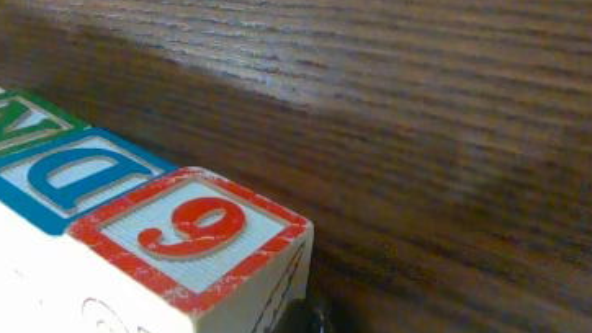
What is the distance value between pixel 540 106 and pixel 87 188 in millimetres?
76

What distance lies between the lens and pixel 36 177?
0.325ft

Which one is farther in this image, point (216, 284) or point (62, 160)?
point (62, 160)

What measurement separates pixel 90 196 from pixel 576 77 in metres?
0.08

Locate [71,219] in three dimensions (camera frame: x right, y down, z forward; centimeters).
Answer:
(-3.7, 0.9, 8.8)

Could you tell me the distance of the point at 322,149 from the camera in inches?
3.42

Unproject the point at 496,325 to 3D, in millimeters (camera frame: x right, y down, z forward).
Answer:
(30, 24, 79)

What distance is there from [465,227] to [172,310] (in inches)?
1.67

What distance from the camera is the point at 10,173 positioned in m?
0.10

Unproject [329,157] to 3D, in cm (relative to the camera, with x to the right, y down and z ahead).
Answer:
(0.6, -0.2, 8.7)

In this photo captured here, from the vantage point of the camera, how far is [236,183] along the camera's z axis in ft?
0.33

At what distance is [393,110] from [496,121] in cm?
1.5

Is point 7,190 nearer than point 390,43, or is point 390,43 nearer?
point 390,43

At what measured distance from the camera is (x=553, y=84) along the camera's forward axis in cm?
6.3

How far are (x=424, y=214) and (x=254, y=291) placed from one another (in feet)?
0.09

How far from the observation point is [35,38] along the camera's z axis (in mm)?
125

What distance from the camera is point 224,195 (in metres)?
0.10

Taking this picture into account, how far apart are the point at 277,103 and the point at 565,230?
0.156ft

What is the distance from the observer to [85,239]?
0.270 ft

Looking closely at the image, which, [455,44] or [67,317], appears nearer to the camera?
[455,44]

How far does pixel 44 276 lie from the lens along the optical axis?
0.298 ft
